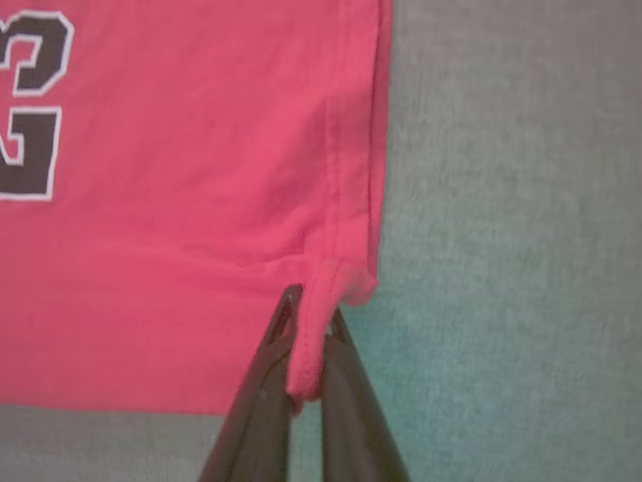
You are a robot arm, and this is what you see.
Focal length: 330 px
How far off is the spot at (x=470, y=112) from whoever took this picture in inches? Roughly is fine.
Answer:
6
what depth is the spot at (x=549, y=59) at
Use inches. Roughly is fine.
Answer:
6
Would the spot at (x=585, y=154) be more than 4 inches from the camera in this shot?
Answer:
Yes.
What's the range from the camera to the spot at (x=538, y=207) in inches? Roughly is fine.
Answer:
6
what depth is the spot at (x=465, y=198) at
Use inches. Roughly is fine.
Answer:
6
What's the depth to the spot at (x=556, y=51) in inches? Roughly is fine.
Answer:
6
